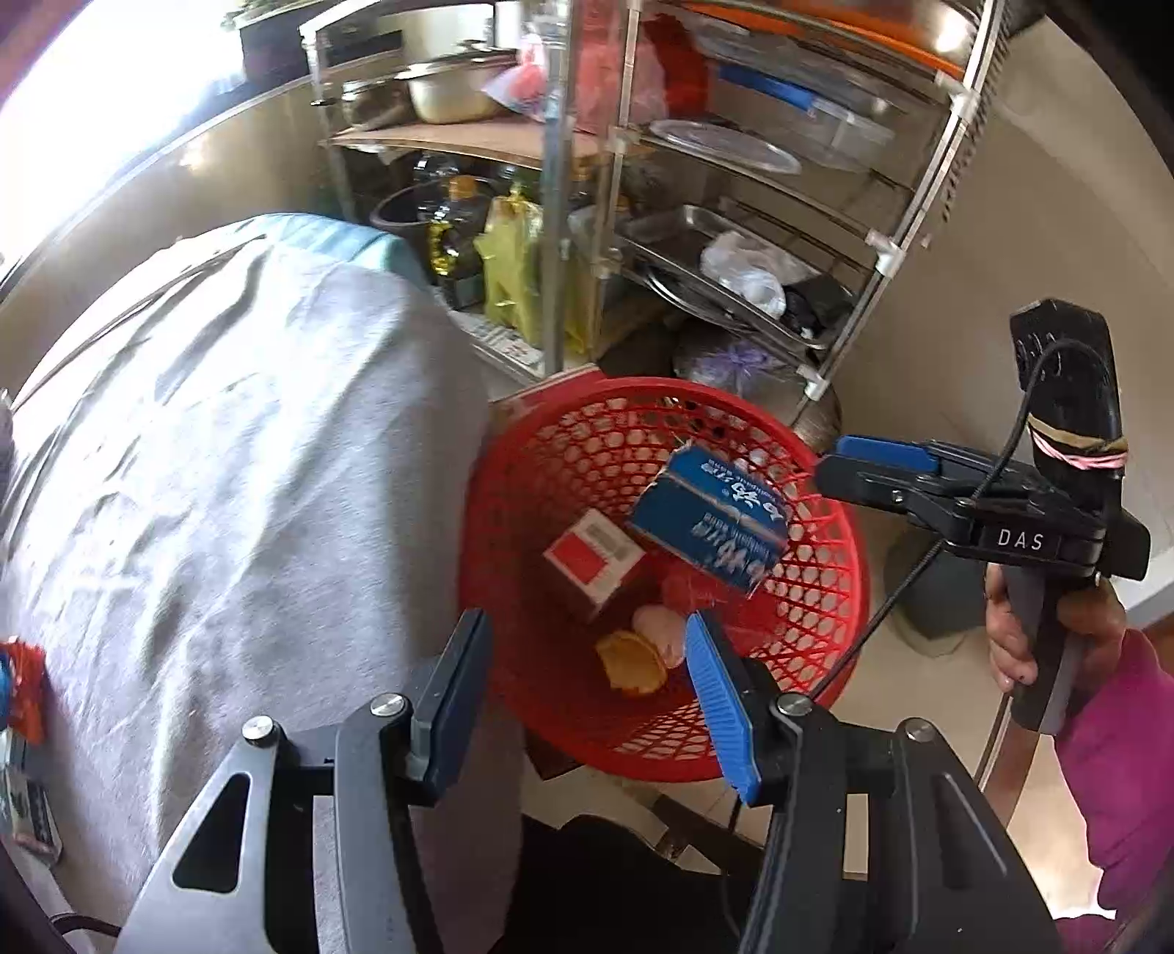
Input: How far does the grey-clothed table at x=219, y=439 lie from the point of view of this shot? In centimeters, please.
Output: 18.9
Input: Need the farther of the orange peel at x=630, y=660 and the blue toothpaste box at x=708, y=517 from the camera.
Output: orange peel
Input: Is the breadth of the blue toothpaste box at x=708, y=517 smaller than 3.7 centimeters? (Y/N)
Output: N
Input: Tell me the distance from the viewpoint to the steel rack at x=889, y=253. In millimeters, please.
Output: 295
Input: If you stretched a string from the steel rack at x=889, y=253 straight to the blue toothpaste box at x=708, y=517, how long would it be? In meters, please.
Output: 0.317
